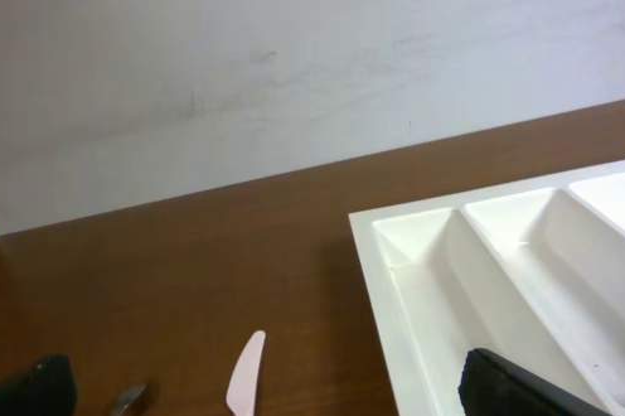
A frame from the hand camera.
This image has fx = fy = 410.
Input: If someone meant to list the pale plastic knife seen at 240,398 and the thin metal utensil seen at 131,395 from left to right but mistakenly went right to left, which would they name first, the pale plastic knife seen at 240,398 or the thin metal utensil seen at 131,395? Return JSON.
Output: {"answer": "the pale plastic knife"}
Input: To push the pale plastic knife seen at 240,398 toward the thin metal utensil seen at 131,395, should I put my hand on the right or left side of the pale plastic knife seen at 240,398, as seen from the camera? Return JSON.
Output: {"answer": "right"}
